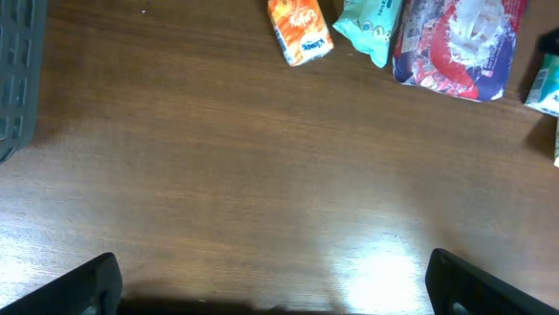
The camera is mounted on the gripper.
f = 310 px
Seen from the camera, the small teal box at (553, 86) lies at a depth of 40.1 cm.
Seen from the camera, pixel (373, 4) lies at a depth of 33.7 cm.
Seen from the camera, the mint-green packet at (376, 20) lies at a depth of 34.0 cm.
